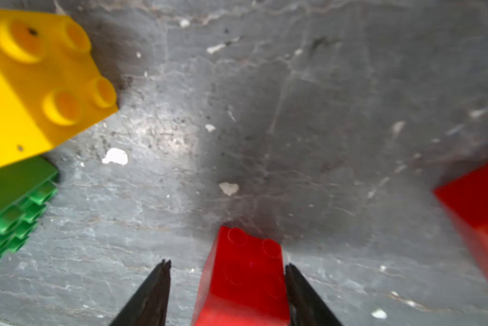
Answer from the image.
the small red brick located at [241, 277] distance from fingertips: 1 cm
